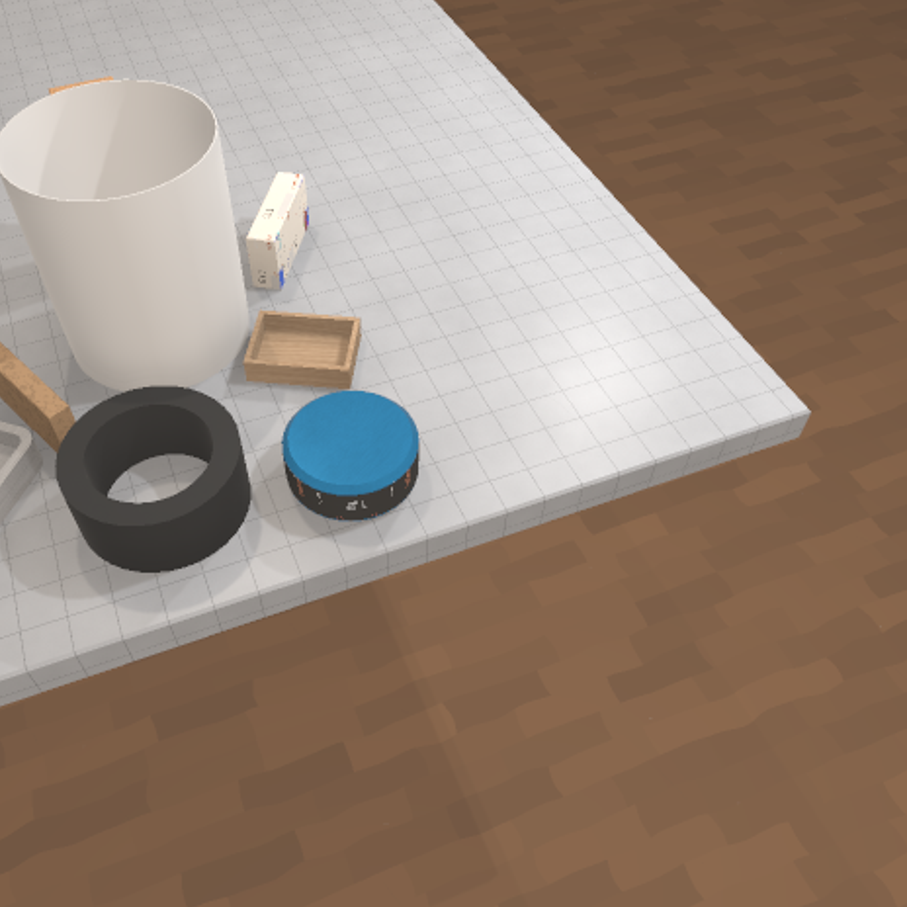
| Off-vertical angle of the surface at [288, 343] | 90° |
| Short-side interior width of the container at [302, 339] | 46 millimetres |
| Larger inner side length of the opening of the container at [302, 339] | 66 millimetres |
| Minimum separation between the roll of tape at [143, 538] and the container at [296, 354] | 58 millimetres |
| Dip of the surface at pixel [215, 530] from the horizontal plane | 90° |
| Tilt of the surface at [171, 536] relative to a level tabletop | 90° |
